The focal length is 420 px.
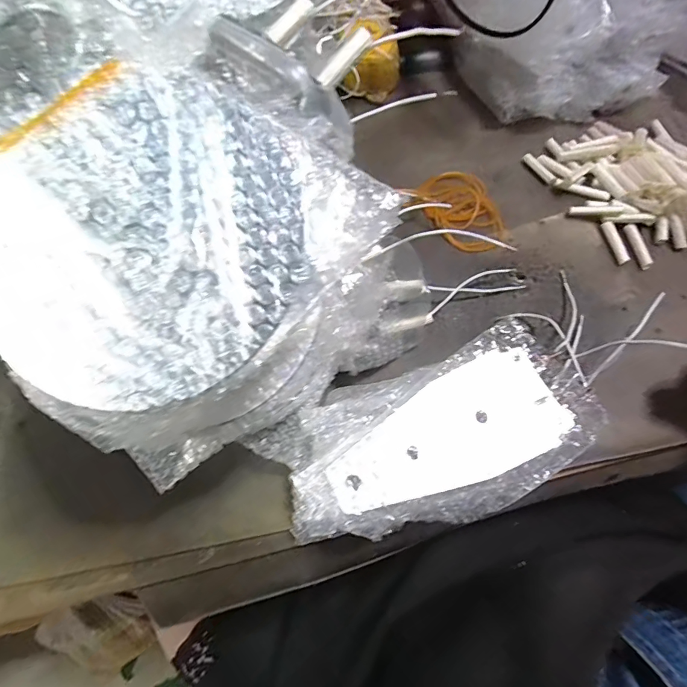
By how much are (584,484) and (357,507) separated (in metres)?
0.165

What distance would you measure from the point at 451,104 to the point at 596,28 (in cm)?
12.3

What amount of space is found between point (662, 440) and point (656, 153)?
24.5 cm

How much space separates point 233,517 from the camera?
26.6 centimetres

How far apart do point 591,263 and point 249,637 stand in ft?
1.421

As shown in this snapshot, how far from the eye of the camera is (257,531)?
10.34 inches

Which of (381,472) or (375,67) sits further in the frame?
(375,67)

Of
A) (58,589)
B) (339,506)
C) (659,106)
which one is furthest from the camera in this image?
(659,106)

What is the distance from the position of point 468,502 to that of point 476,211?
23.0 centimetres

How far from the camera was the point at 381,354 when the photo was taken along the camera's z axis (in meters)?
0.278

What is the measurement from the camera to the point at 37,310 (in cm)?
14.5

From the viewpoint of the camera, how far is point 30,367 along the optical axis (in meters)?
0.140

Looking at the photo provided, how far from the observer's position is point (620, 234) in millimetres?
332

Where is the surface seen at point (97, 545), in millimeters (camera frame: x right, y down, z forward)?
(-155, 127, 265)

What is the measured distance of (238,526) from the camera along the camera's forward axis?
0.864ft

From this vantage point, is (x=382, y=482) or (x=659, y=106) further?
(x=659, y=106)

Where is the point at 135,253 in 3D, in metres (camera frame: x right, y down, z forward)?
(-0.079, -0.034, 0.160)

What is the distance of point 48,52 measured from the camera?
0.143m

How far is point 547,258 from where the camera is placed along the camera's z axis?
0.326m

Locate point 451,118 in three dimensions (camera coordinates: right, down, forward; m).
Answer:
(0.102, -0.214, 0.400)

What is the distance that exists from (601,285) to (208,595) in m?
0.355

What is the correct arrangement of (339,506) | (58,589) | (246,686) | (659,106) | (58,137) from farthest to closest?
(659,106)
(246,686)
(58,589)
(339,506)
(58,137)

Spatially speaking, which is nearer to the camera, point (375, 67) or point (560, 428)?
point (560, 428)
